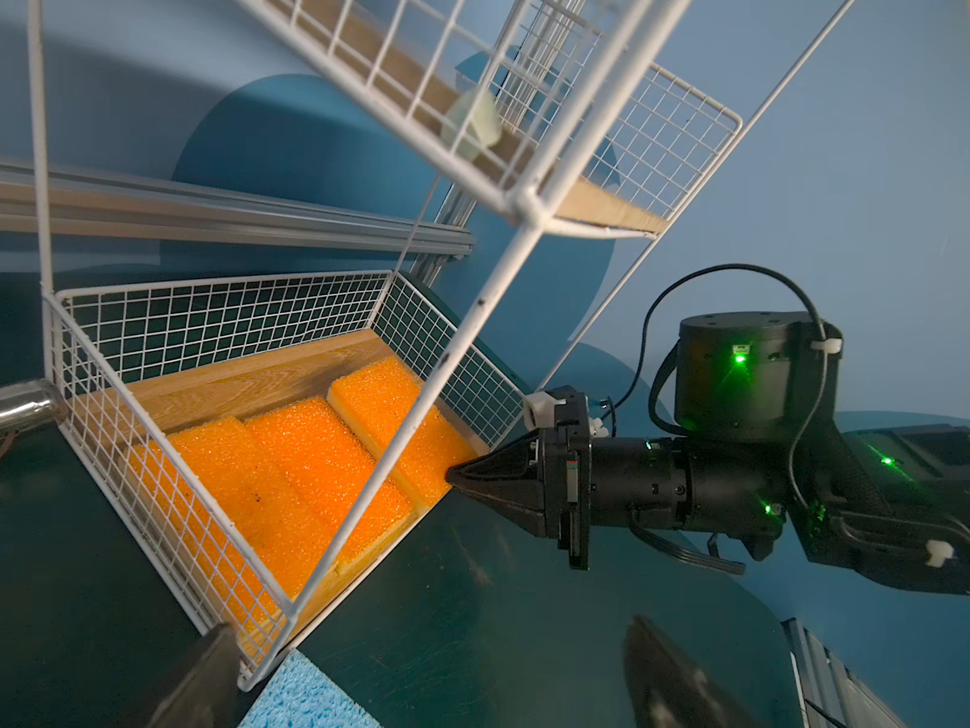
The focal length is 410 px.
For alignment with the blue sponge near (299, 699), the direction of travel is left.
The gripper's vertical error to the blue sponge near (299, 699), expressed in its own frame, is 12.2 cm down.
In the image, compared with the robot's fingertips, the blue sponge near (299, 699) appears lower.
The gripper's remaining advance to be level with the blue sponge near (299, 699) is 5.4 cm.
